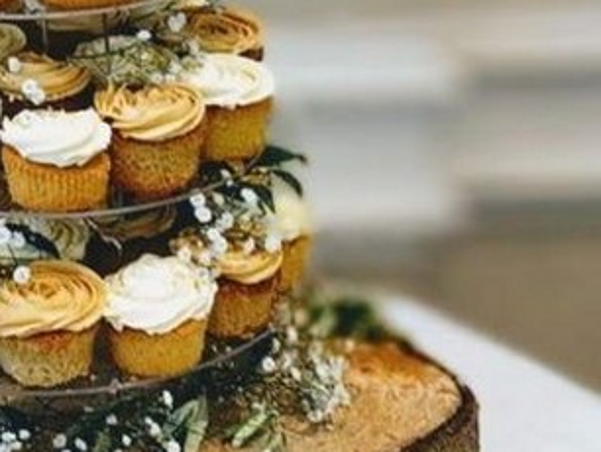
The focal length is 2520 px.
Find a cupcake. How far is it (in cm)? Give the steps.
Location: (46, 323)
Endpoints: (24, 386), (65, 262)
Apparent size = sqrt((65 - 24)^2 + (386 - 262)^2) = 131 px
Real size: about 7.0 cm
Distance from the camera = focal length * real size / apparent size = 2520 * 7.0 / 131 = 134.7 cm
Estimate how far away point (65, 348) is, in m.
1.35
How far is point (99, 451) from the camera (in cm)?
137.3
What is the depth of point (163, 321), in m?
1.35
